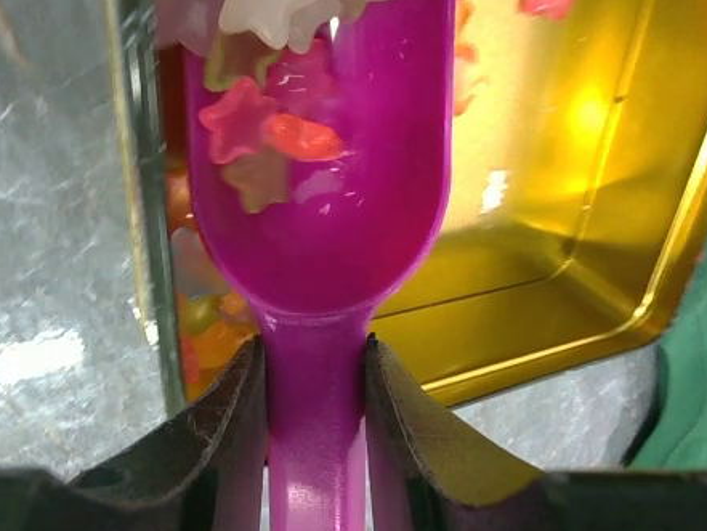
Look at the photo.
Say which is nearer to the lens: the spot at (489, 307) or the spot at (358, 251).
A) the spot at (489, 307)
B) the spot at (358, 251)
B)
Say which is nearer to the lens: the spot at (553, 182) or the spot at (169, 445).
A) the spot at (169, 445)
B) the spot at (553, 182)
A)
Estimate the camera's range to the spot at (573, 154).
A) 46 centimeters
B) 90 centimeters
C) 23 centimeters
C)
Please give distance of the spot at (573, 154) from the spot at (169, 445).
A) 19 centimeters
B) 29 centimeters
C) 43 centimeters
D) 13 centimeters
A)
